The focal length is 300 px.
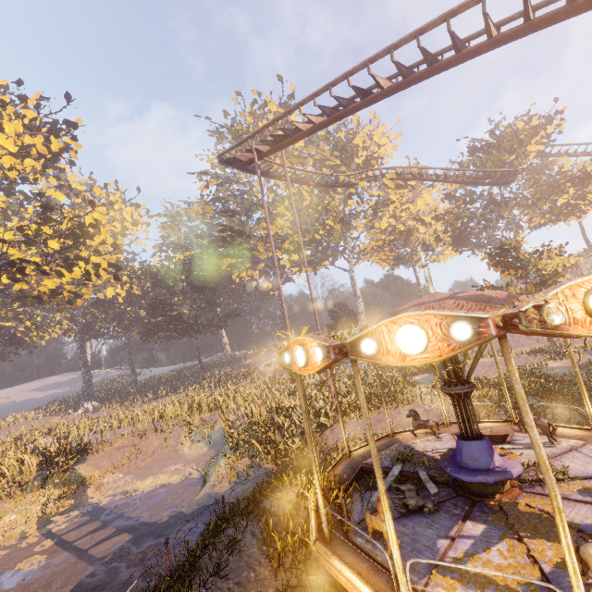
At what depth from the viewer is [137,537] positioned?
34.0 ft

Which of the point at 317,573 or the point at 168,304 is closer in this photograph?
the point at 317,573

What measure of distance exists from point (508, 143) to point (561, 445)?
3390 cm

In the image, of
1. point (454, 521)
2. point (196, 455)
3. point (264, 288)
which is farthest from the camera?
point (264, 288)

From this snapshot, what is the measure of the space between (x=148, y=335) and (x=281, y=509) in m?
39.2

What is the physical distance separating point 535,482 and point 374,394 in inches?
427

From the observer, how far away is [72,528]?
1198cm

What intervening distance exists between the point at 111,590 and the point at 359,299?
1553 inches

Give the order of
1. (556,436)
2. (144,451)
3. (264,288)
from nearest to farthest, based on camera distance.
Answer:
1. (556,436)
2. (144,451)
3. (264,288)

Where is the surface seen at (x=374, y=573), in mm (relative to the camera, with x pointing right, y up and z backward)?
(1230, -4358, -4656)

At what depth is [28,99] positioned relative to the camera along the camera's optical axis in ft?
79.7

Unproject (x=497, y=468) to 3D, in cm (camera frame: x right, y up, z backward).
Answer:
(418, -358, -614)

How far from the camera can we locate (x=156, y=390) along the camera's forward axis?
43188mm

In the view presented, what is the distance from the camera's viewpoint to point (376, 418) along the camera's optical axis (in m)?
14.0

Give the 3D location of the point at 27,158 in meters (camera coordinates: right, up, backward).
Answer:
(-24.17, 12.36, -26.62)

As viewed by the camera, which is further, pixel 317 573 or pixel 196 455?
pixel 196 455

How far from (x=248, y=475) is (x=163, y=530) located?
3.41 metres

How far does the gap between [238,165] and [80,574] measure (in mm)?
21664

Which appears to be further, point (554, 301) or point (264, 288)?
point (264, 288)

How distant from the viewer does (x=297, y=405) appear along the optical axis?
54.9ft

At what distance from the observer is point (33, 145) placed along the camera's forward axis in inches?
1063

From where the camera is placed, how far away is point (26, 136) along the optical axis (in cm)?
2472

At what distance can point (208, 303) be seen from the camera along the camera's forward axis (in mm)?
44562
